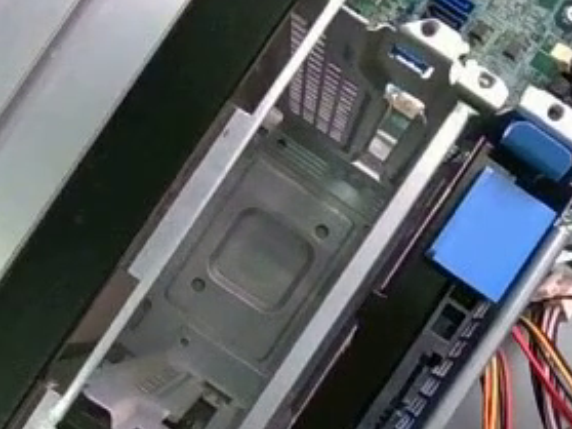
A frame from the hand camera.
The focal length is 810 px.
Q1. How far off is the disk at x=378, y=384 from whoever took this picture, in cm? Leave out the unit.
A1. 19.3

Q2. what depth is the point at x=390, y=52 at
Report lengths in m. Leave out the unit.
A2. 0.209

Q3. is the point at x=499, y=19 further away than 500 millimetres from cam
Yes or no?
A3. no

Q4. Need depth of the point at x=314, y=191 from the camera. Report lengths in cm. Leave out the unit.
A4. 34.9

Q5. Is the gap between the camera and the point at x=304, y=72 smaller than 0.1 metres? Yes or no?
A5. no

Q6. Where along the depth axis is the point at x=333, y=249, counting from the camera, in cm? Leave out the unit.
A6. 34.5

